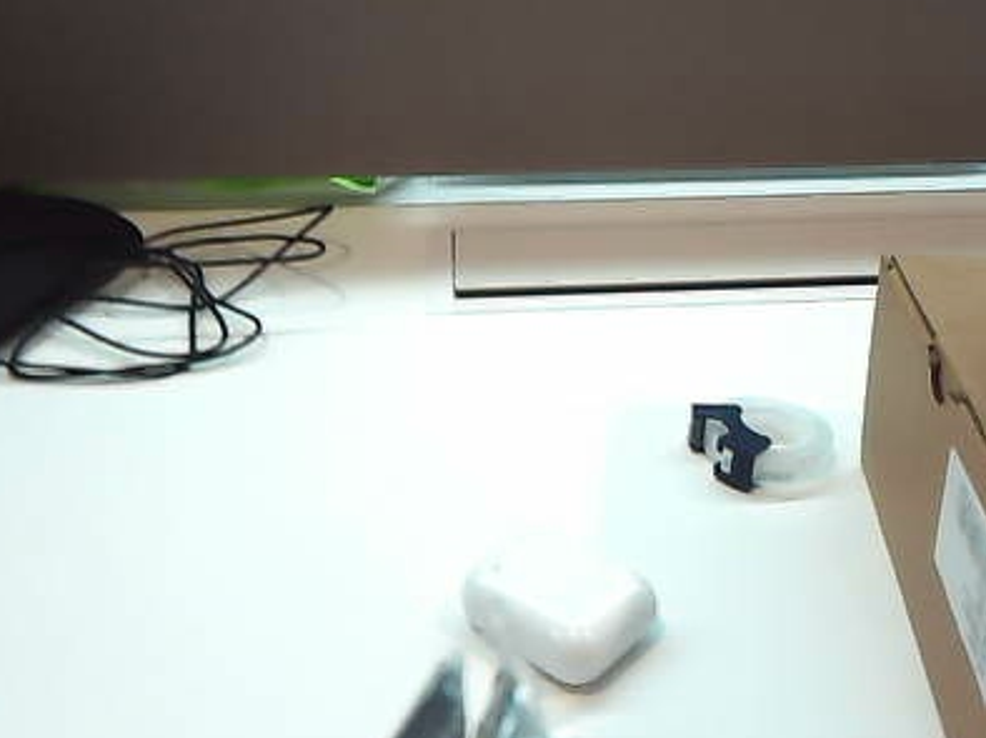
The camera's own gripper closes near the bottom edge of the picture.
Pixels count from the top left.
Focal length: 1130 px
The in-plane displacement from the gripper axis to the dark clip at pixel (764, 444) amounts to 7 centimeters to the right and 19 centimeters down.
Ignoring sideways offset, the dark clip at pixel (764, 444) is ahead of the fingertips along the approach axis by 28 centimeters.
